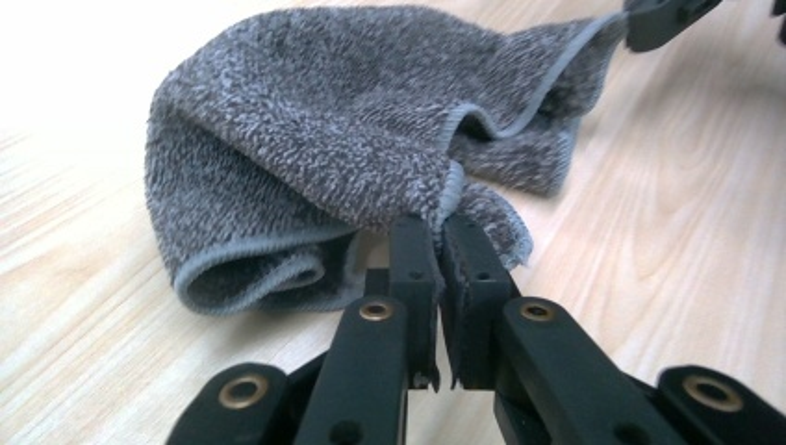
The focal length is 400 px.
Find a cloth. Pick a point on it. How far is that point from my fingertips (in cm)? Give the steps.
Where the fingertips would meet: pixel (427, 249), depth ≈ 11.4 cm
Cloth: pixel (325, 138), depth ≈ 11.6 cm
Ahead = object depth - fingertip depth = 11.6 - 11.4 = 0.2 cm
Right of the fingertips ≈ -2.9 cm
Down from the fingertips ≈ -3.2 cm
Distance = √(ahead² + right² + down²) = √(0.2² + (-2.9)² + (-3.2)²) = 4.3 cm
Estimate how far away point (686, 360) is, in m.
0.151
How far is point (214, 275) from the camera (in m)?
0.118
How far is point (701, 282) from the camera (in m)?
0.171
